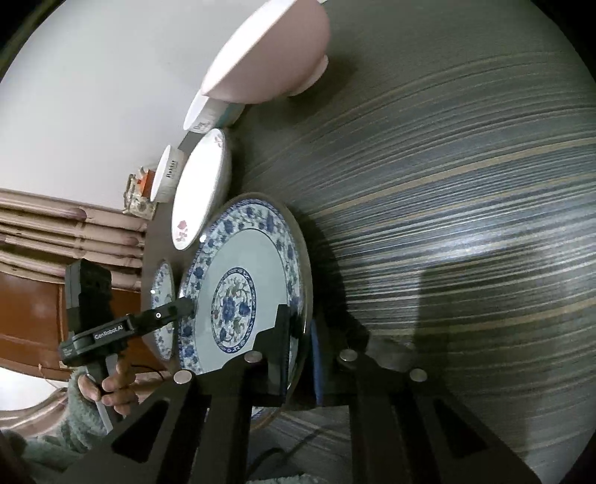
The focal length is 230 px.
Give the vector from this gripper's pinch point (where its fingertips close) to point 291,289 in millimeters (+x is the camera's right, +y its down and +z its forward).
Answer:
(-4, -17, 0)

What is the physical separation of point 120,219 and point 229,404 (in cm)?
122.2

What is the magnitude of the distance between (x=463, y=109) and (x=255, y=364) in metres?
0.155

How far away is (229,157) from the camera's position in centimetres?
21.9

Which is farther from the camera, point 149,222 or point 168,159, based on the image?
point 149,222

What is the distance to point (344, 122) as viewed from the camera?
0.449ft

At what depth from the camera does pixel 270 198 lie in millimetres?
142

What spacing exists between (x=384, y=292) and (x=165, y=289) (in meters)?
0.354

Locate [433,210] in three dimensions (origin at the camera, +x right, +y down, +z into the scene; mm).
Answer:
(64, -21, 92)

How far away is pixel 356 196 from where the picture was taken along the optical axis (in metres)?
0.124

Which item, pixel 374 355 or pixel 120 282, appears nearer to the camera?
pixel 374 355

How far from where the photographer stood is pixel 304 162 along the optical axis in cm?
15.9

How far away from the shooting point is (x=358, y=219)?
0.399 feet

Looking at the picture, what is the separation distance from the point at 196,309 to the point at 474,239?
233 millimetres

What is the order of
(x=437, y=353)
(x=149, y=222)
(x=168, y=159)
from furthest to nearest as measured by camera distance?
(x=149, y=222), (x=168, y=159), (x=437, y=353)

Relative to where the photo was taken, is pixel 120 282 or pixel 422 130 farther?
pixel 120 282

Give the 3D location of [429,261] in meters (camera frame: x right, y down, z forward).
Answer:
(0.060, 0.003, 0.092)

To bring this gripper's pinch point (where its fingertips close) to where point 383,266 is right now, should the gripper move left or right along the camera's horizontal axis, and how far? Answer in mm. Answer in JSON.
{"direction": "right", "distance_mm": 42}

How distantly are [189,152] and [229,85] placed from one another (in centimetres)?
36.2

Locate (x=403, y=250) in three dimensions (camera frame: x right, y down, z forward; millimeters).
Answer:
(51, -3, 101)

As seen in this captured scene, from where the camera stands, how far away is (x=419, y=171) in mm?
98

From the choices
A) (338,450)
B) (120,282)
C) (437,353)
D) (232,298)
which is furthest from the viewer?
(120,282)

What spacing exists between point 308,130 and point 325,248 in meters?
0.098

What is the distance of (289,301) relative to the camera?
0.424 feet

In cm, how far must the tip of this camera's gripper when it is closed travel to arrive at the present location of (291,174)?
10.6

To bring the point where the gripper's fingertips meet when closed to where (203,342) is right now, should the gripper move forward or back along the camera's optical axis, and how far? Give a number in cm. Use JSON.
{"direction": "forward", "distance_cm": 6.4}

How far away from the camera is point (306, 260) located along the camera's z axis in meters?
0.111
